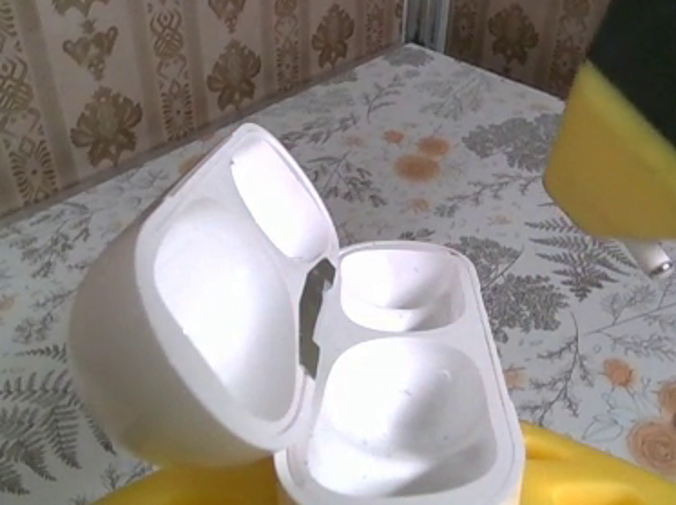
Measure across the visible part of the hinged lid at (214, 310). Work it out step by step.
True size: about 2.2 cm
Edges: (135, 223), (311, 416)
Size in the image = sqrt((311 - 135)^2 + (416 - 223)^2) = 261 px
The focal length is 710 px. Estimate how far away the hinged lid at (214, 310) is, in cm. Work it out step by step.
Distance from the camera = focal length * true size / size in the image = 710 * 2.2 / 261 = 6.0 cm
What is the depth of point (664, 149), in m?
0.102
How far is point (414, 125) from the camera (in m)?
0.677
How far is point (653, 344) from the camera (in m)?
0.458
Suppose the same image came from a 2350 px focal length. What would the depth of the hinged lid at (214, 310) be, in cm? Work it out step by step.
Distance from the camera = focal length * true size / size in the image = 2350 * 2.2 / 261 = 19.8 cm
